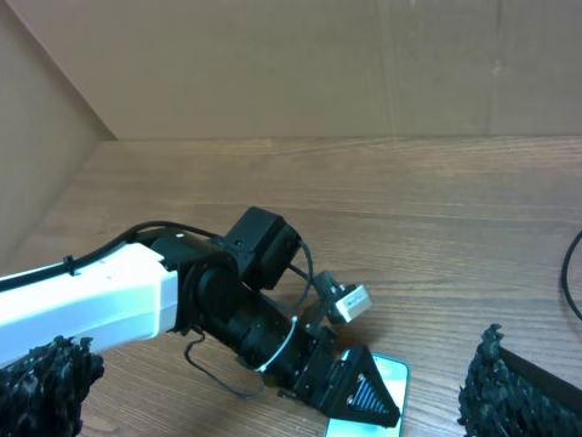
left/right + up/down from the gripper axis to the phone at (394, 369)
[a] left 12.5 centimetres, down 26.6 centimetres
[b] right 12.5 centimetres, down 26.6 centimetres
[c] right 12.5 centimetres, up 26.6 centimetres
[d] left 12.5 centimetres, up 26.6 centimetres
=> [b] right 12.5 centimetres, down 26.6 centimetres
How deep is the phone at (394, 369) relative to the fingertips, in the gripper's pointing direction?
[a] 25.7 centimetres
[b] 8.7 centimetres
[c] 14.9 centimetres
=> [a] 25.7 centimetres
